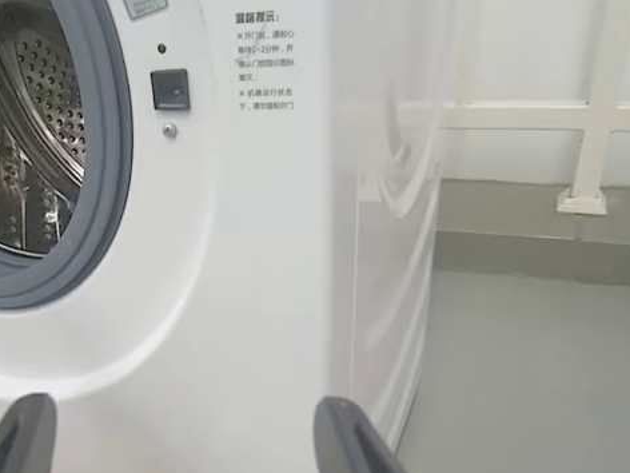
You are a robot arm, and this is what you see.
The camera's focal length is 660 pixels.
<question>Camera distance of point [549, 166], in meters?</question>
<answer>1.319 meters</answer>
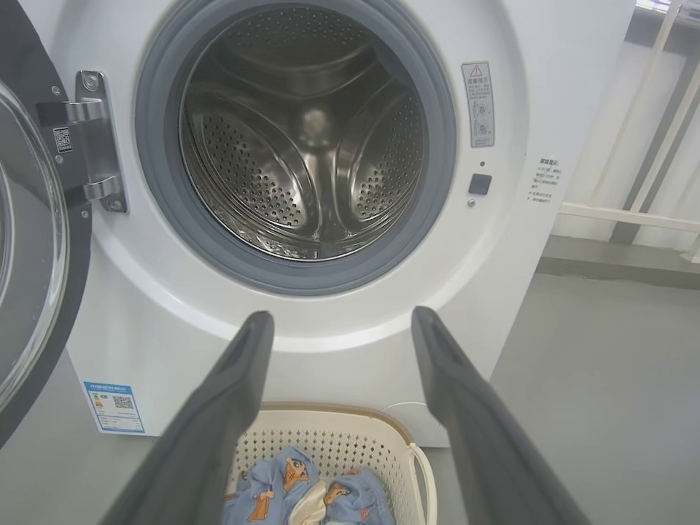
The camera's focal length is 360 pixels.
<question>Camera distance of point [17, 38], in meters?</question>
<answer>0.262 meters</answer>
